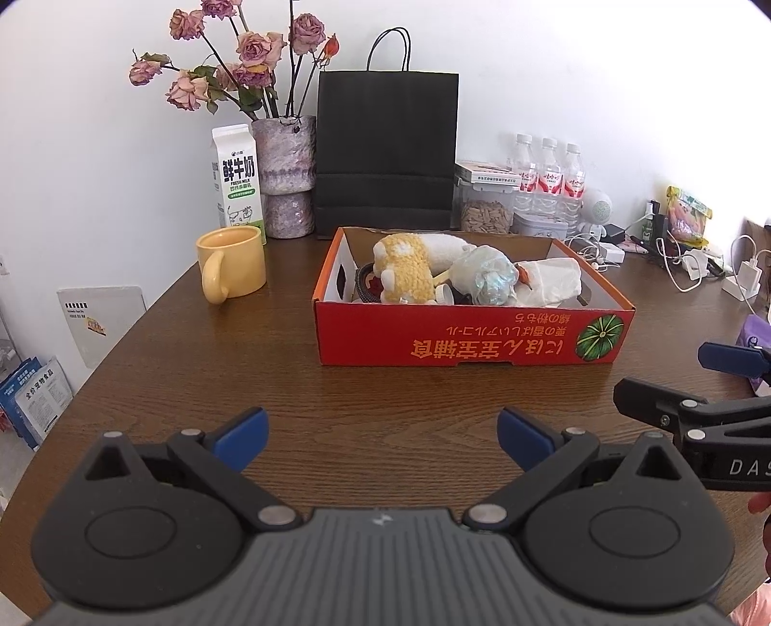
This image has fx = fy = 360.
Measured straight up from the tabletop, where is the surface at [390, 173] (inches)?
5.0 inches

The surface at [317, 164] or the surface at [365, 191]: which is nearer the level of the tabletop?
the surface at [365, 191]

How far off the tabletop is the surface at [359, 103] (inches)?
10.1 inches

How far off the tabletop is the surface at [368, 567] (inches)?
6.3 inches

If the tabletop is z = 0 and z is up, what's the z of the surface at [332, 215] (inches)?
1.8 inches

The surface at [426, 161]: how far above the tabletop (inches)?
6.0 inches

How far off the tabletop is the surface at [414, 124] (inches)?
8.6 inches

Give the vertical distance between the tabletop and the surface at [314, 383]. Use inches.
0.0 inches

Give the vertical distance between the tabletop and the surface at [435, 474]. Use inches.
0.0 inches

